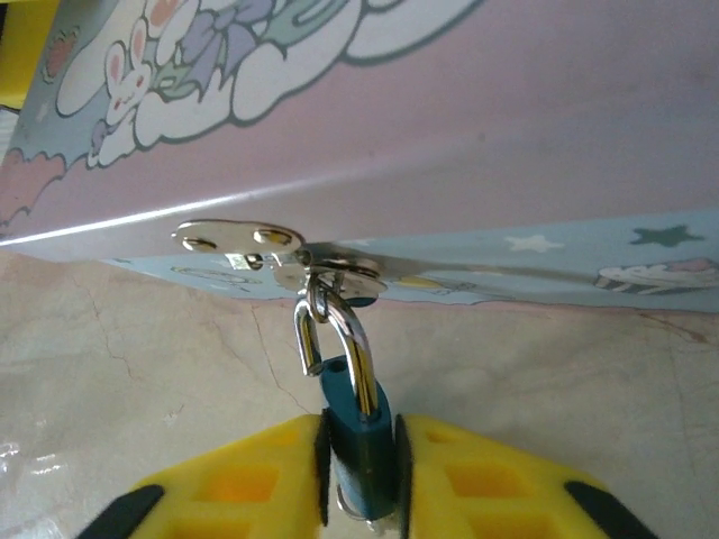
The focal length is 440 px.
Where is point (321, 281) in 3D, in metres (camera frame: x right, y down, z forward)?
(-0.006, 0.002, 0.082)

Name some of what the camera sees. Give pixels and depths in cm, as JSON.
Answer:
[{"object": "padlock", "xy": [360, 438], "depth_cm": 8.3}]

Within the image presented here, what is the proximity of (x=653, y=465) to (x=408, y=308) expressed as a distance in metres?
0.060

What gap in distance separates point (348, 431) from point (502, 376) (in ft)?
0.123

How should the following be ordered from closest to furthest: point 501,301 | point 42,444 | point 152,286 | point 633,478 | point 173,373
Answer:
point 633,478
point 501,301
point 173,373
point 152,286
point 42,444

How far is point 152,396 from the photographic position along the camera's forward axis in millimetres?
173

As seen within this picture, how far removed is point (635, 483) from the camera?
0.079 m

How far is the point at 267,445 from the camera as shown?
7.6 cm

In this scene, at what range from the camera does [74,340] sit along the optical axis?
22.6cm

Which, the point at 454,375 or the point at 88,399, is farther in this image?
the point at 88,399

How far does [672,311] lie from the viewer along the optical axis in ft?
0.273

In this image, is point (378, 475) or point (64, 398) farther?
point (64, 398)

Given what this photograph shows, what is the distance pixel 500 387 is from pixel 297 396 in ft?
0.198

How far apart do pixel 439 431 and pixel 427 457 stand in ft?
0.035

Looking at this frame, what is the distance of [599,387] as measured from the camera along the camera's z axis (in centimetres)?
8.7

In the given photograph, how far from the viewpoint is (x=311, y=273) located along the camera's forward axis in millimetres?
81

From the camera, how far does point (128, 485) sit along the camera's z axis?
0.166 m

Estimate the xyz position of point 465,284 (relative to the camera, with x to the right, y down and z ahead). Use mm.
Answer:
(22, 3, 89)
